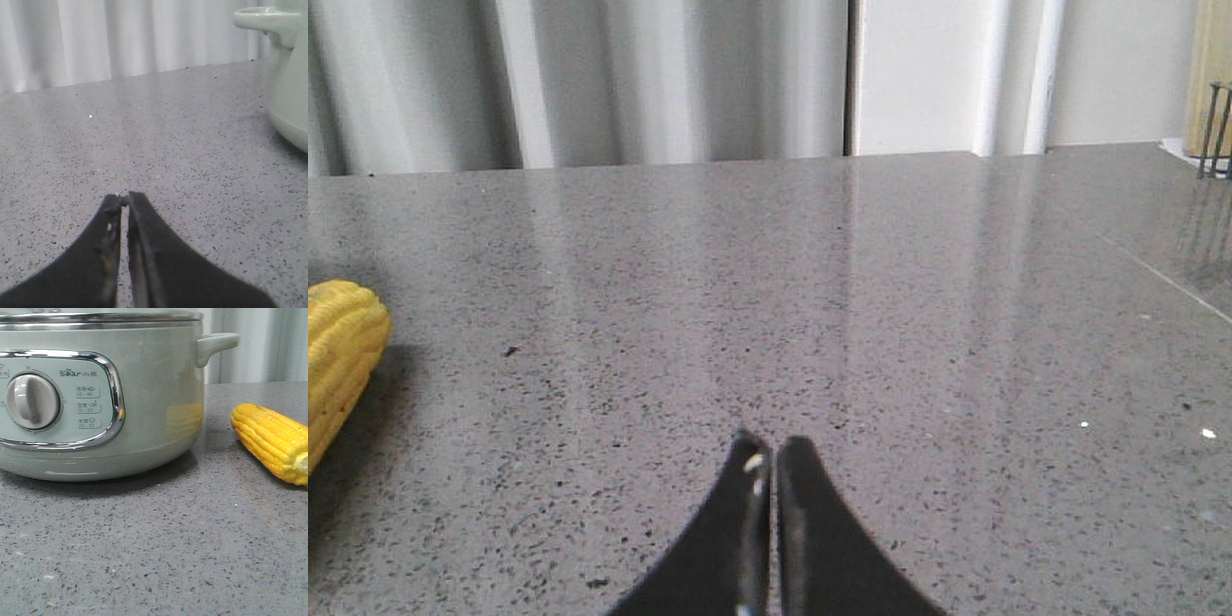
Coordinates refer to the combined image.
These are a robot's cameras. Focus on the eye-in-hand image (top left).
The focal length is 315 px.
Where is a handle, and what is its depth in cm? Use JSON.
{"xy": [266, 18], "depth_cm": 24.0}
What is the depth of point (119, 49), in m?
0.638
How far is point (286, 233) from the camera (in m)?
0.207
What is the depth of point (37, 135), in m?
0.433
